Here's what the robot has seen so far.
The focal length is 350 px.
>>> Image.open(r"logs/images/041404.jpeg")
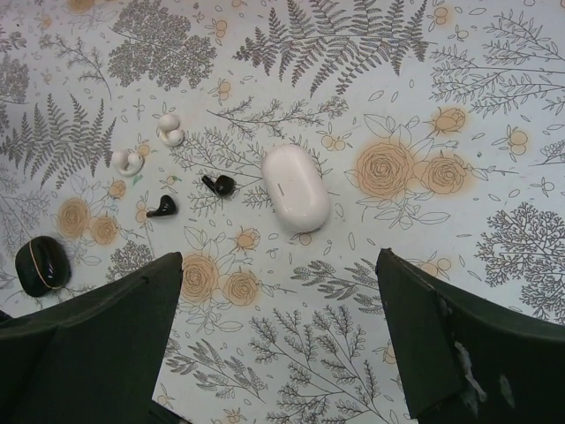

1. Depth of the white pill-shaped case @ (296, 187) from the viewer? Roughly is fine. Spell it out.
twenty-five centimetres
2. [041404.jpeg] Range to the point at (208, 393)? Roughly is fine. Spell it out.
twenty-seven centimetres
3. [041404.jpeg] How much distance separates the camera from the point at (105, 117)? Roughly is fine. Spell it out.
thirty-four centimetres
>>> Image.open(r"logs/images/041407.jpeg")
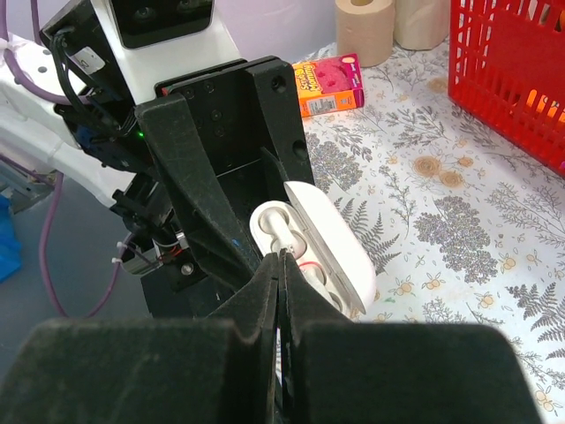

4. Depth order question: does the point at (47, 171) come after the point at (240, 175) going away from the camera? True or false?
true
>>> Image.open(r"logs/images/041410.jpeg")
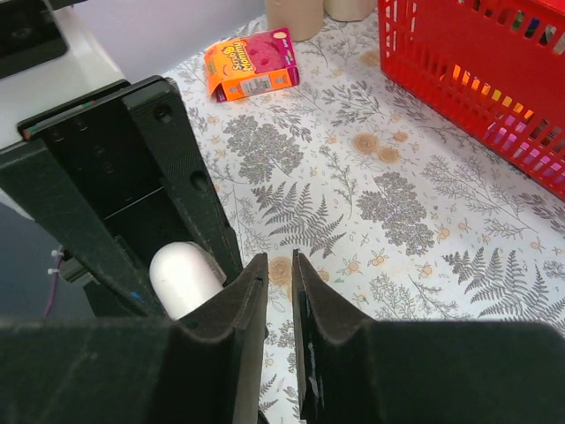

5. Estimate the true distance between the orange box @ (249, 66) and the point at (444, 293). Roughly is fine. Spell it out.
forty-seven centimetres
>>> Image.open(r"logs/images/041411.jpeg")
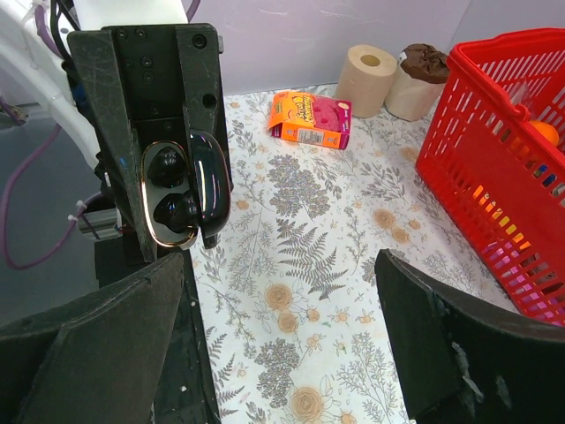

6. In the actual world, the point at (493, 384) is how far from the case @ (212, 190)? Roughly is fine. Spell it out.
twelve centimetres
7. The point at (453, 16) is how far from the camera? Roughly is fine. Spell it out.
eighty-two centimetres
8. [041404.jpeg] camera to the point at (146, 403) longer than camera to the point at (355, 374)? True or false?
false
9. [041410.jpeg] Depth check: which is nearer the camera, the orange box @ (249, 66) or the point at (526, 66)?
the point at (526, 66)
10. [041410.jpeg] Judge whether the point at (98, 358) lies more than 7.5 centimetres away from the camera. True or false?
false
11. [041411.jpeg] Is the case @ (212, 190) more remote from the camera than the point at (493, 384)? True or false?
true
